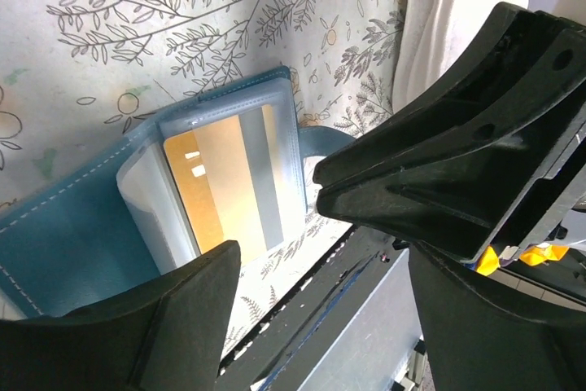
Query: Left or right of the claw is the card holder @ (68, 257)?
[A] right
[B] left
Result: [B] left
